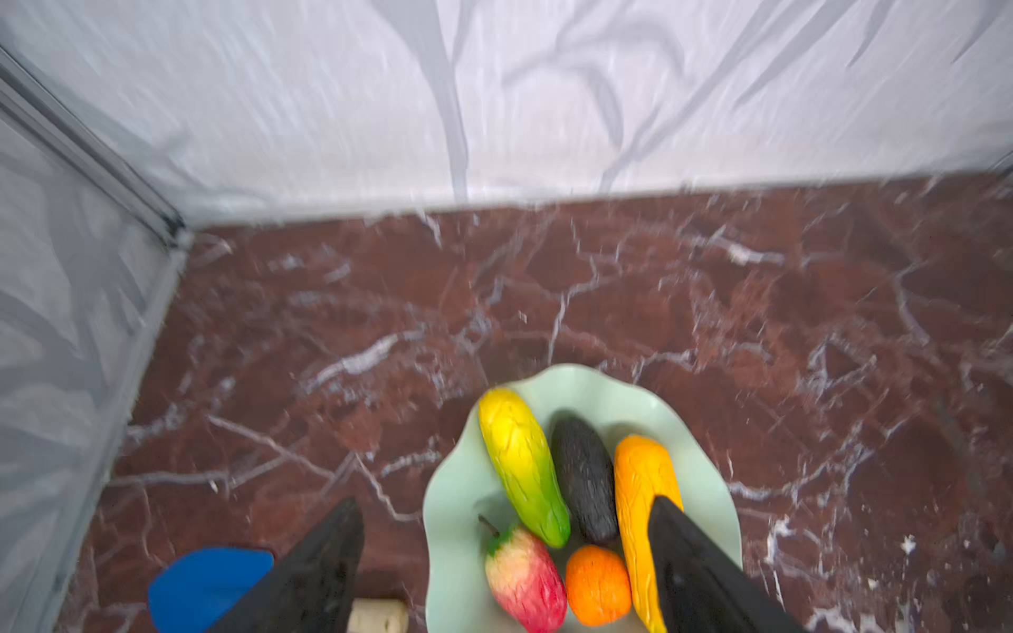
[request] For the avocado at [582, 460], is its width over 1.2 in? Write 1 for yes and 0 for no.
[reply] 1
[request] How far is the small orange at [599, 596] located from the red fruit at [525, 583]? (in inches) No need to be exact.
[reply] around 2 in
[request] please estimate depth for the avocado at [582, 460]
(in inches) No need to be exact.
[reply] around 11 in
